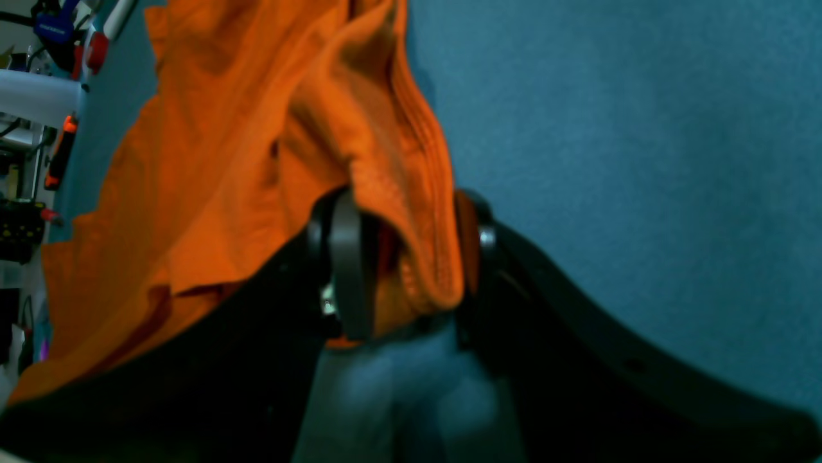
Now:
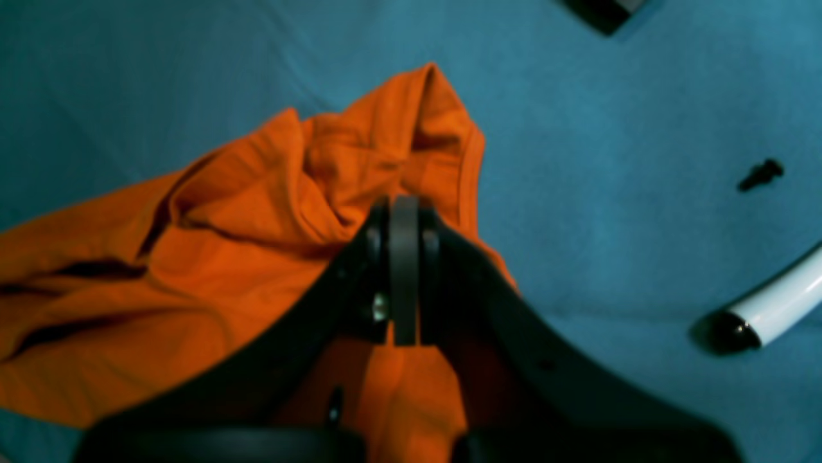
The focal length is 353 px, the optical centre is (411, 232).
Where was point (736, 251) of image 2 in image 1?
out of view
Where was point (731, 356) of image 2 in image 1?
out of view
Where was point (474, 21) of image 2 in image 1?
out of view
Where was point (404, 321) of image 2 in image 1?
on the gripper
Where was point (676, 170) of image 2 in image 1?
out of view
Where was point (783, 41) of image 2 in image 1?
out of view
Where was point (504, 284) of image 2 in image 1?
on the gripper
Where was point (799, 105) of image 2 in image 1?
out of view
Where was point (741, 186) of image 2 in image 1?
out of view
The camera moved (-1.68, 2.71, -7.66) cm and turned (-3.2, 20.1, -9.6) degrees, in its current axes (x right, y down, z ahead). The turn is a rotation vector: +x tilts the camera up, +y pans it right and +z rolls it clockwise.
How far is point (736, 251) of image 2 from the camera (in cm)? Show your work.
Same point in image 1: out of view, so can't triangulate
Depth ≈ 14.7 cm
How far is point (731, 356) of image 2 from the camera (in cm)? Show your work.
Same point in image 1: out of view, so can't triangulate
Depth ≈ 14.3 cm
